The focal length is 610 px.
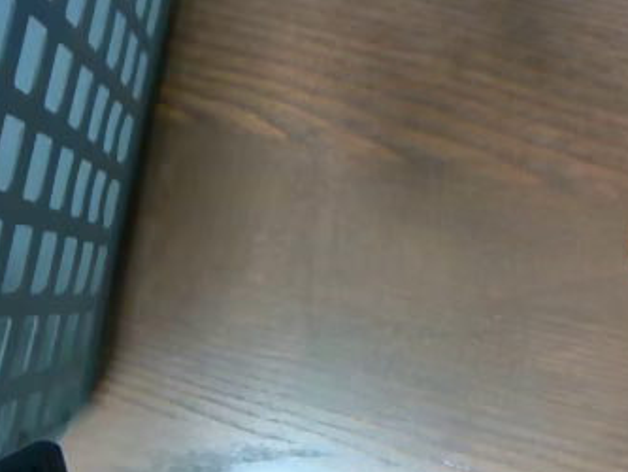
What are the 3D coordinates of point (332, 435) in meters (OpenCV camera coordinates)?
(0.012, 0.120, 0.363)

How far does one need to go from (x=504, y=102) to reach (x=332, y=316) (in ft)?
0.554

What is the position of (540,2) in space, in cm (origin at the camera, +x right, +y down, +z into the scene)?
(14.3, -14.6, 38.1)

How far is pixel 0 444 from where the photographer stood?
260 mm

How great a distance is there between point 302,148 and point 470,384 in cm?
17.7

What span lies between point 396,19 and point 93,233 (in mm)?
224

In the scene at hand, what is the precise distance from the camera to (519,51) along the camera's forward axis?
37.9 centimetres

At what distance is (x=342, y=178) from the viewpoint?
1.251 feet

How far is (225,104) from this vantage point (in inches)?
15.55

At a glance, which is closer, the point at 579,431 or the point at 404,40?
the point at 579,431

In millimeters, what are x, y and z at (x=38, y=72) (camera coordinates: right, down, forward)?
(-101, -60, 235)

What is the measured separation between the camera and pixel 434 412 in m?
0.358

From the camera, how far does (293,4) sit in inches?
15.69

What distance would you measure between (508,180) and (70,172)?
24.4cm

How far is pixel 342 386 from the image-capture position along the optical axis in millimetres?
366

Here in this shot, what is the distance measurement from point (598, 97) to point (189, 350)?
296 mm

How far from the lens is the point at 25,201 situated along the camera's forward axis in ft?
0.794

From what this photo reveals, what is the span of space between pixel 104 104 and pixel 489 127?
22.1 centimetres

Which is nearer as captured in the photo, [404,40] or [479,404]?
[479,404]

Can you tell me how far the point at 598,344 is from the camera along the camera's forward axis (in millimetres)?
352
